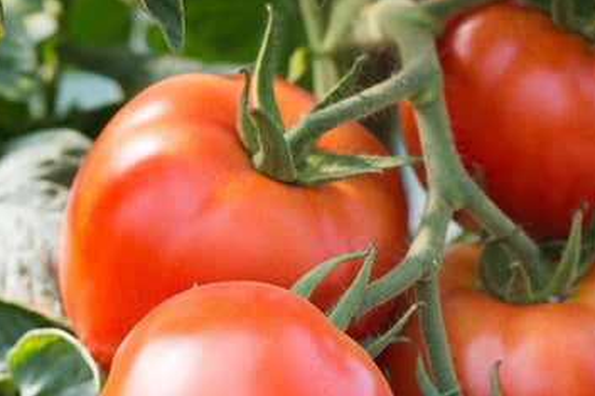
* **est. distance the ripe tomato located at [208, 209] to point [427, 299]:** 0.05 meters.
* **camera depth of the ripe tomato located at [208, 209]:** 0.48 meters.
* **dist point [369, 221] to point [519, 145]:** 0.06 meters.
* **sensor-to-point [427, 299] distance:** 0.49 meters.
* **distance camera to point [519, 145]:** 0.54 meters.
